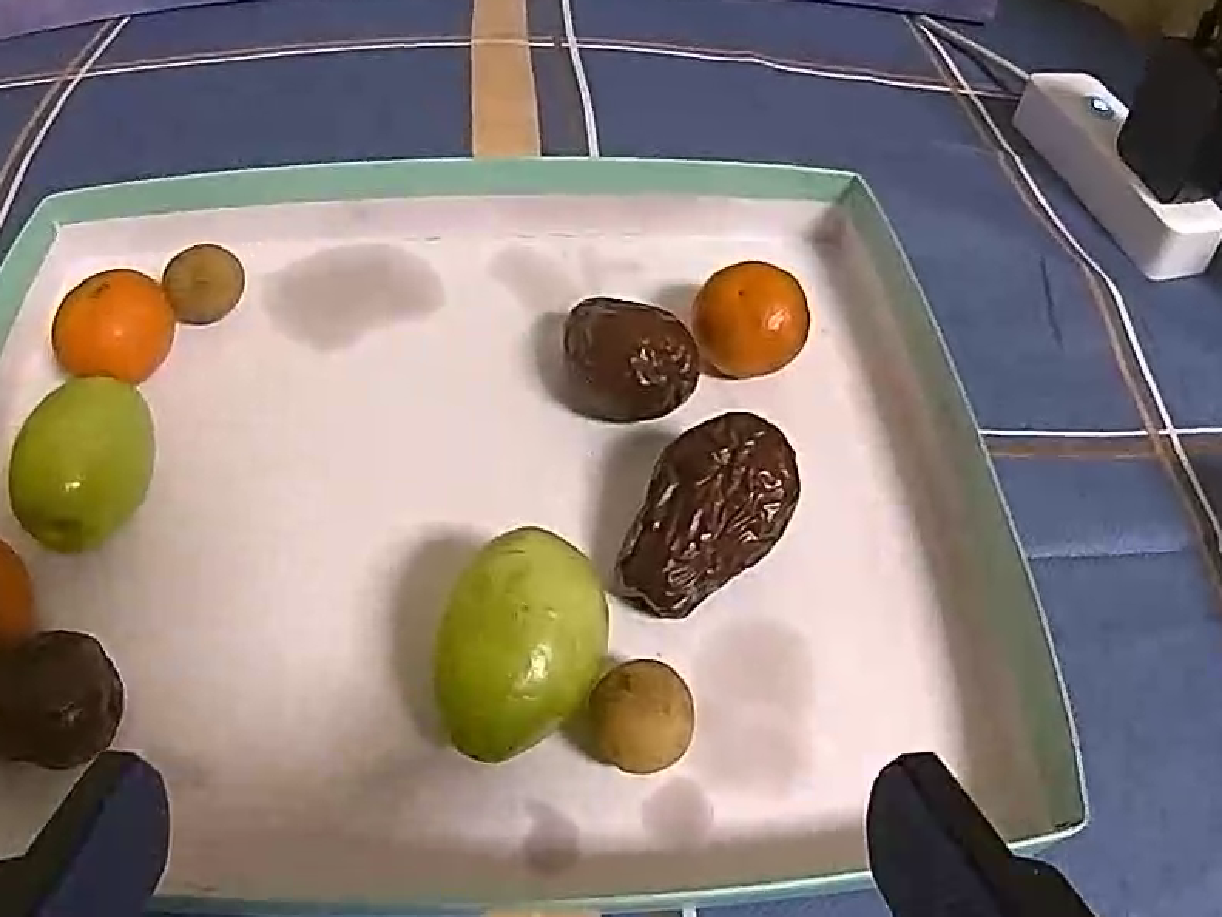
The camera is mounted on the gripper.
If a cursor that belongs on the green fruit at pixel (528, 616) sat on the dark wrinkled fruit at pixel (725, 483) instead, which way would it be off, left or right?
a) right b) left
a)
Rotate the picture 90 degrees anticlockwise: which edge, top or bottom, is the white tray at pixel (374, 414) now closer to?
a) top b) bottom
b)
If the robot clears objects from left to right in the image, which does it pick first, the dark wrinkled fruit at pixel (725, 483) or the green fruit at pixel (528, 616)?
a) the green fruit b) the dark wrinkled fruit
a)
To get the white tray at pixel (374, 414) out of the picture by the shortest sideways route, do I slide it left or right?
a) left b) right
a)
